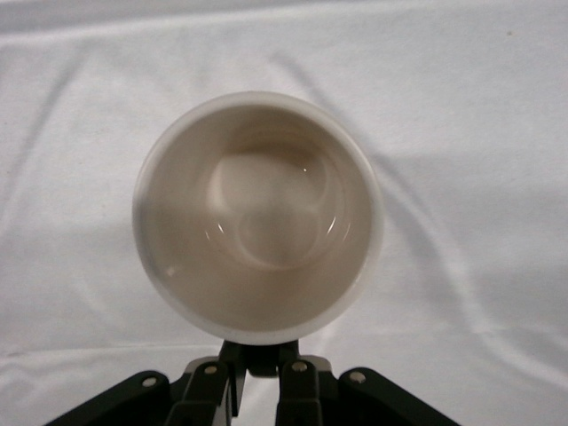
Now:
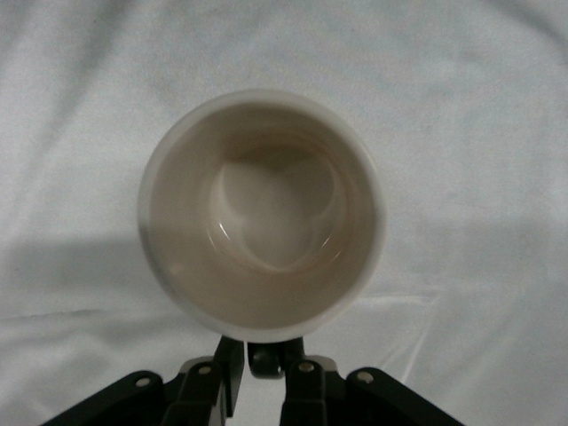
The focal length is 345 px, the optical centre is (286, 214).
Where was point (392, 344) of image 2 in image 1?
hidden
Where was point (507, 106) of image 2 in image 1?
hidden
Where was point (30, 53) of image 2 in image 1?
out of view
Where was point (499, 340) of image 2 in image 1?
hidden
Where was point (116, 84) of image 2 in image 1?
[20, 215]
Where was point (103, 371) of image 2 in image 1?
[26, 392]
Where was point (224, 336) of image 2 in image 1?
on the gripper
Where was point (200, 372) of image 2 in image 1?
on the gripper
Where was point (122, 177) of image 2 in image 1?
[28, 272]
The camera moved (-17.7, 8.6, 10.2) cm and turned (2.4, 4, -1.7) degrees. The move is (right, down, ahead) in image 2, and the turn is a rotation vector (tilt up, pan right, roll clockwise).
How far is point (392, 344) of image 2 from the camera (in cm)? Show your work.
Same point in image 1: hidden, so can't triangulate
Estimated depth ≈ 21.6 cm
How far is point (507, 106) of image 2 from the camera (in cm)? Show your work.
Same point in image 1: hidden, so can't triangulate
Estimated depth ≈ 20.9 cm
